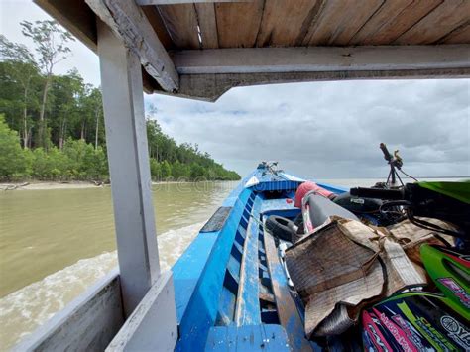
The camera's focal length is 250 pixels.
**In this picture, how far from the camera is the wooden support frame at (128, 167)? [centimetres]**
About 99.4 cm

**Estimate the camera's range to the brown tarp. [centimetres]**
About 114.2 cm

**What is the direct line distance between the wooden support frame at (128, 167) and the brown tarp at (346, 273)? [centimetres]**
About 106.6 cm

